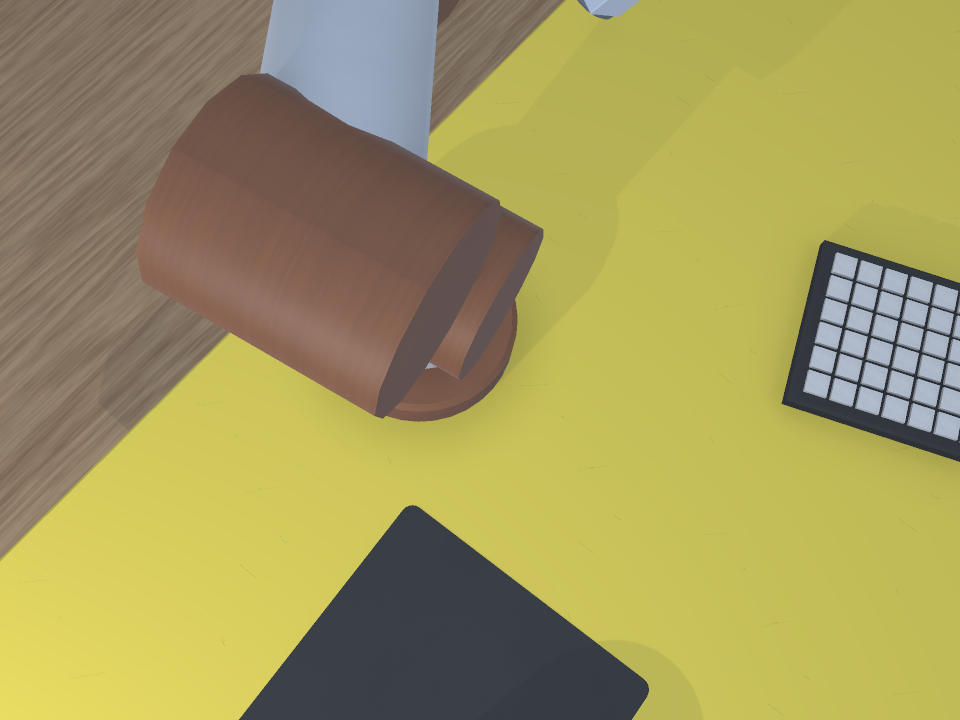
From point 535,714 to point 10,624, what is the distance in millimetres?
342

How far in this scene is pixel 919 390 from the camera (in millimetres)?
760

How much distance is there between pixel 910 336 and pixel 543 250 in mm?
270

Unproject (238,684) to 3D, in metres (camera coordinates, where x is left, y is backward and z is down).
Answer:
(0.154, -0.689, 0.207)

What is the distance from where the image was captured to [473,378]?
72.4 centimetres

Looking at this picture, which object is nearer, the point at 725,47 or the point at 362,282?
the point at 362,282

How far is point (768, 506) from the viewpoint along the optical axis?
745 millimetres

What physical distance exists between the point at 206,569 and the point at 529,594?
214 millimetres

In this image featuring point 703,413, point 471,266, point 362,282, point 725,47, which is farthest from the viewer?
point 725,47

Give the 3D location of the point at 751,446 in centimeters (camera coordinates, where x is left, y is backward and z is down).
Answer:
(-19.1, -75.8, 6.1)

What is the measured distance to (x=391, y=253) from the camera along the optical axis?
39.5cm

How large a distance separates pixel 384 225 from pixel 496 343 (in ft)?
1.112

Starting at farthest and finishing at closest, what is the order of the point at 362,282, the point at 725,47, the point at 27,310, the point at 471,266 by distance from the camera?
the point at 27,310
the point at 725,47
the point at 471,266
the point at 362,282

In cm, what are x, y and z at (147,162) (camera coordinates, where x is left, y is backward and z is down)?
(50.7, -164.3, -30.1)

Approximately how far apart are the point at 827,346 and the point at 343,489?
356mm

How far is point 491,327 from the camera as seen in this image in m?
0.649

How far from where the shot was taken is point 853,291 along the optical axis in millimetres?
783

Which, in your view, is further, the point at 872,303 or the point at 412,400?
the point at 872,303

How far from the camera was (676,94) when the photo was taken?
0.840 metres

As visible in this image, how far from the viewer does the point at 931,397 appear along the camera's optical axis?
2.490 feet

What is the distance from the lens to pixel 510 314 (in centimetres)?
73.9

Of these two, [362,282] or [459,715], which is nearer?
[362,282]

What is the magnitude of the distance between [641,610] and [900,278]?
0.309 m
